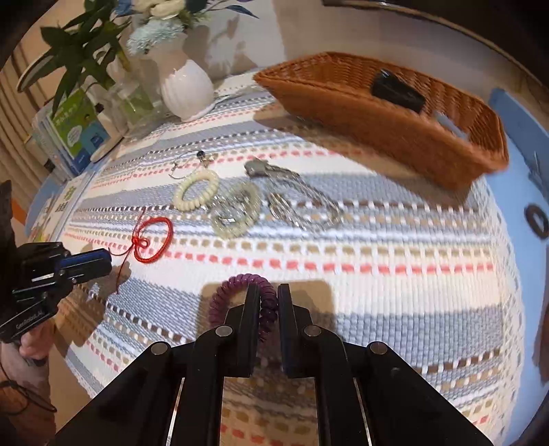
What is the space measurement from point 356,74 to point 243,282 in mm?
342

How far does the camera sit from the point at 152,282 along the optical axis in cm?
16.6

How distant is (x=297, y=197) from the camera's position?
17.7 centimetres

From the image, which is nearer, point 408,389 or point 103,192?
point 408,389

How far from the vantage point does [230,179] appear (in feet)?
0.691

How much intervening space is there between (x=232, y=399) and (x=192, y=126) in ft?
1.266

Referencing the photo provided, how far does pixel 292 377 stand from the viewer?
6.5 cm

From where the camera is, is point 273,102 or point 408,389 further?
point 273,102

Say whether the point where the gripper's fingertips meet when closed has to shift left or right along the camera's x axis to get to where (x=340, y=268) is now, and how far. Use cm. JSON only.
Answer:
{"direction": "right", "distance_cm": 4.6}

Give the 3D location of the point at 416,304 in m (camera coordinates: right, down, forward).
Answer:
(0.095, 0.046, 0.108)

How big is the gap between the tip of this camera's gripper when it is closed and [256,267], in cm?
2.8

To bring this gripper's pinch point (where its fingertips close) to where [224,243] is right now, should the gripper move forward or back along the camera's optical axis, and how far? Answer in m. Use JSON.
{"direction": "forward", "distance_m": 0.040}

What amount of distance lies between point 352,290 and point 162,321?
0.145m

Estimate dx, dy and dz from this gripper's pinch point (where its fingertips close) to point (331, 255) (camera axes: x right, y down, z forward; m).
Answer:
(0.042, -0.022, 0.013)

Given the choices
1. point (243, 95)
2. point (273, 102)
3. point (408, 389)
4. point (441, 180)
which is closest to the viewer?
point (408, 389)

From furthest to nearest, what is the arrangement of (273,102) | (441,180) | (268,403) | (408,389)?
(273,102)
(441,180)
(268,403)
(408,389)

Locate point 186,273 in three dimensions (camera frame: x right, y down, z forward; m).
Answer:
(-0.070, 0.032, 0.163)

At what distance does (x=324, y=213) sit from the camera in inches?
6.37

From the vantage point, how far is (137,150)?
34.5 cm

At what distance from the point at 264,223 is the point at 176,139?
25.7cm

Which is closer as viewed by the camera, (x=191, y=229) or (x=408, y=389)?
(x=408, y=389)

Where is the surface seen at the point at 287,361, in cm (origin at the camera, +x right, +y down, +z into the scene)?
(0.6, 4.7, 6.8)

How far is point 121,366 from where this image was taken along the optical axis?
127 millimetres

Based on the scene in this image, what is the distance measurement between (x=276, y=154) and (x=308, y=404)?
22.2cm

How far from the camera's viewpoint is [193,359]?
0.062 m

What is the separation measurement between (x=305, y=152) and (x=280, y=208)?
7.8 cm

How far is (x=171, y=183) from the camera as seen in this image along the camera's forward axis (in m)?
0.239
